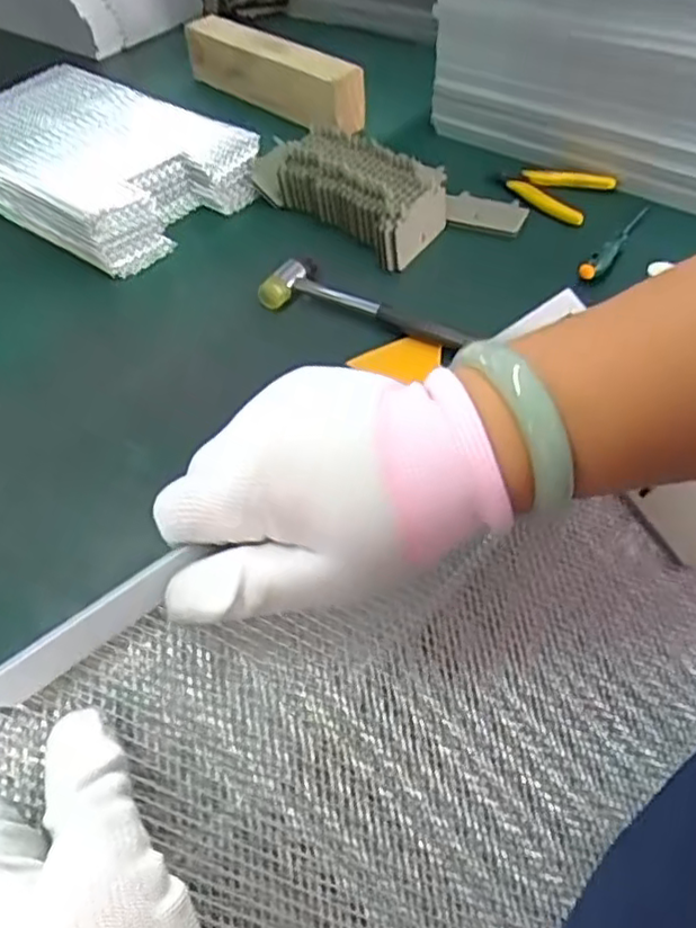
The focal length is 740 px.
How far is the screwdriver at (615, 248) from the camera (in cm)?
64.5
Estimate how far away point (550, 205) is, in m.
0.682
